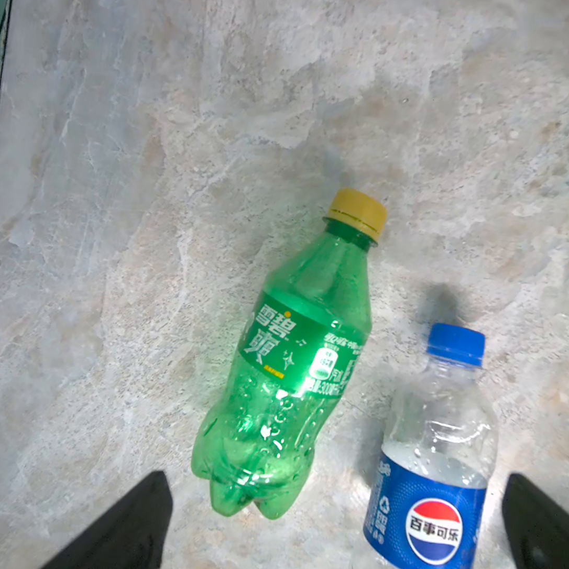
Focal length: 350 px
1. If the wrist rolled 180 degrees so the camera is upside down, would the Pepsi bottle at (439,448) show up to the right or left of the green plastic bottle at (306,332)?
left
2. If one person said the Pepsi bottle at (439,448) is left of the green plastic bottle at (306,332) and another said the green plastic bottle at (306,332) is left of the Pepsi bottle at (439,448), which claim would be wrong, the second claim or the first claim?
the first claim
